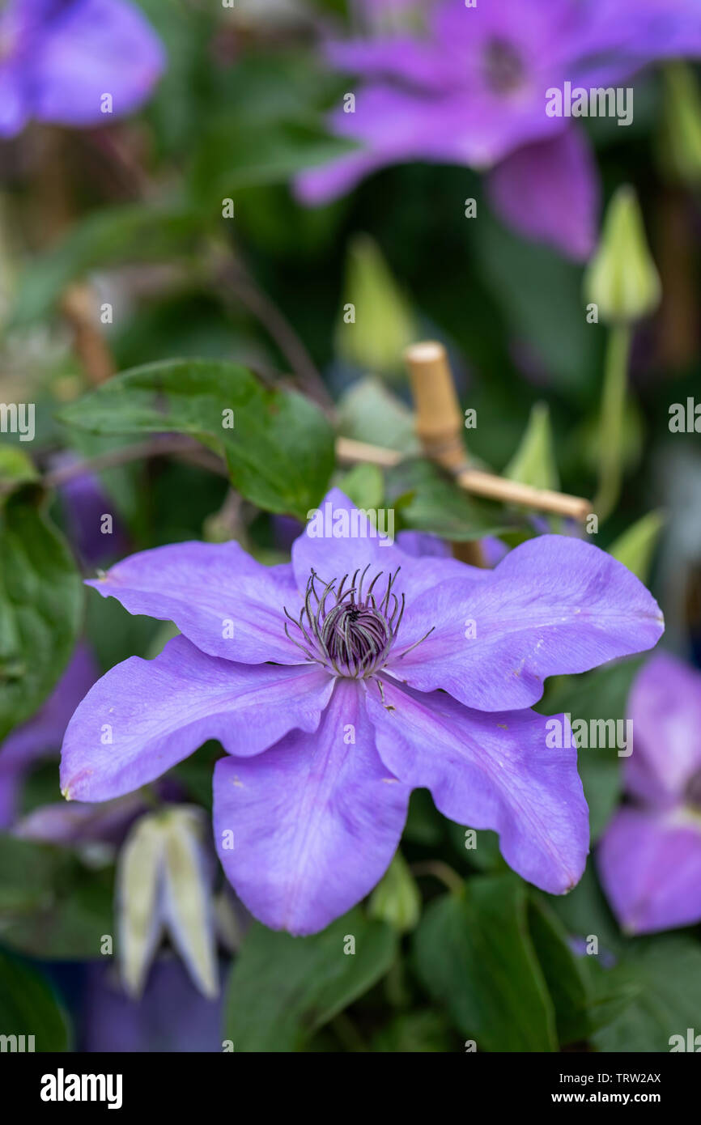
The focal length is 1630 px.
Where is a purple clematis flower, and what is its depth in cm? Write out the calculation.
Position in the image: (358, 701)
Opposite edges: (70, 728), (660, 634)
Span in pixels = sqrt((660 - 70)^2 + (728 - 634)^2) = 597 px
Actual span ≈ 12.7 cm
Depth = focal length * actual span / span in pixels = 1630 * 12.7 / 597 = 34.7 cm
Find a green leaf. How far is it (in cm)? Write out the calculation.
Position in the image: (198, 409)
Opposite edges: (106, 383), (331, 466)
Span in pixels = sqrt((331 - 106)^2 + (466 - 383)^2) = 240 px
Actual span ≈ 5.8 cm
Depth = focal length * actual span / span in pixels = 1630 * 5.8 / 240 = 39.4 cm
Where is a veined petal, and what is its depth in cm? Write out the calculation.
Position in the image: (180, 715)
Opposite edges: (63, 749), (329, 677)
Span in pixels = sqrt((329 - 63)^2 + (749 - 677)^2) = 276 px
Actual span ≈ 5.8 cm
Depth = focal length * actual span / span in pixels = 1630 * 5.8 / 276 = 34.3 cm
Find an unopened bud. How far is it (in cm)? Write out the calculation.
Position in the image: (622, 265)
Opposite edges: (622, 323), (623, 187)
Span in pixels = sqrt((623 - 622)^2 + (323 - 187)^2) = 136 px
Actual span ≈ 4.2 cm
Depth = focal length * actual span / span in pixels = 1630 * 4.2 / 136 = 50.3 cm
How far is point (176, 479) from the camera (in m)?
0.581
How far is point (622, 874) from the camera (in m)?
0.440
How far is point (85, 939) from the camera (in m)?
0.440
